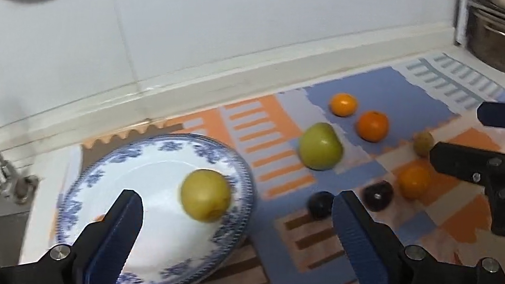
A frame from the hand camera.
[request] Printed on a clear overhead transparency and flipped over, which side of the green apple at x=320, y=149 would the yellow pear-like fruit at x=205, y=189 show up on, right or left?
A. left
B. right
[reply] B
[request] Excluding the object nearer the left edge of the view, which one remains, the orange at x=373, y=125 or the yellow pear-like fruit at x=205, y=189?
A. the orange
B. the yellow pear-like fruit
[reply] A
[request] In pixel coordinates with the origin at the top-left and y increasing downward, which has the larger y value: the orange at x=373, y=125 or the yellow pear-like fruit at x=205, y=189?
A. the yellow pear-like fruit
B. the orange
[reply] A
[request] Drag the blue-patterned plate at x=176, y=249 horizontally toward the nearest side edge of the frame. Which of its sides is at the back, left or right?
A. left
B. right
[reply] B
